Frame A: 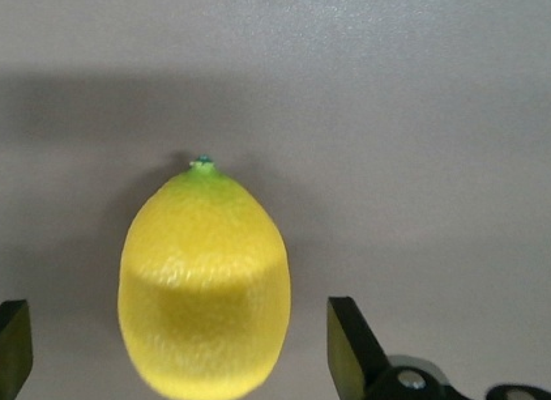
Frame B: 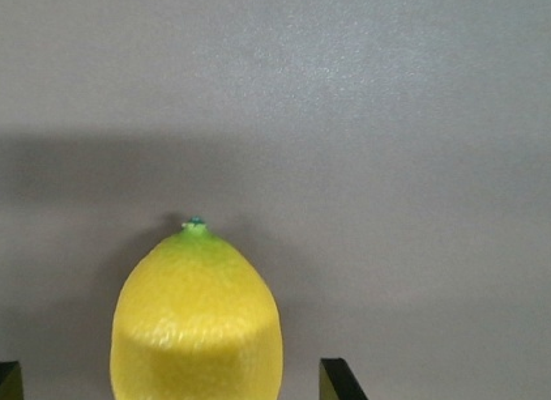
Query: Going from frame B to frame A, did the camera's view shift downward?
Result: yes
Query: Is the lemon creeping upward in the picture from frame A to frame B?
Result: no
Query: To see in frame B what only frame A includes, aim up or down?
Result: down
